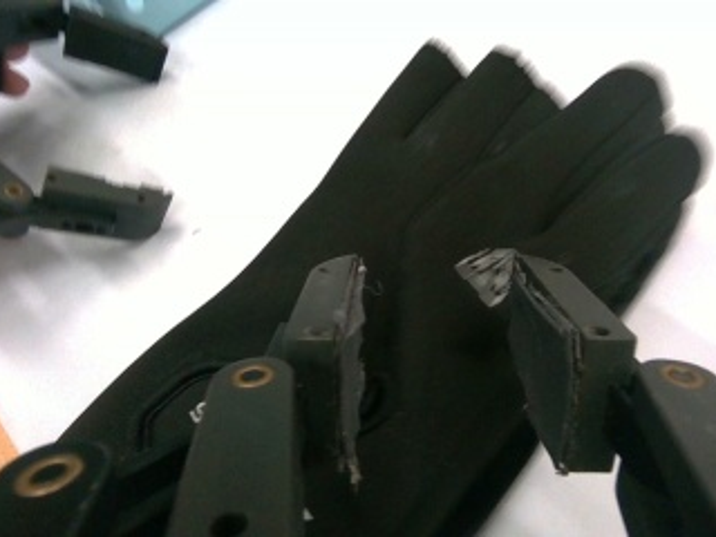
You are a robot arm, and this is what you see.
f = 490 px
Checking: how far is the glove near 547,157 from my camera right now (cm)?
~16.4 centimetres
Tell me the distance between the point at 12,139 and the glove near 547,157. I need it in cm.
~24.2 centimetres
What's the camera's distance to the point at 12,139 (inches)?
~9.5 inches
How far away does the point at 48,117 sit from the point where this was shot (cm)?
~24.4 centimetres
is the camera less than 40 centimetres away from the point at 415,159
Yes
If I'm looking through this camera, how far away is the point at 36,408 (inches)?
~6.8 inches
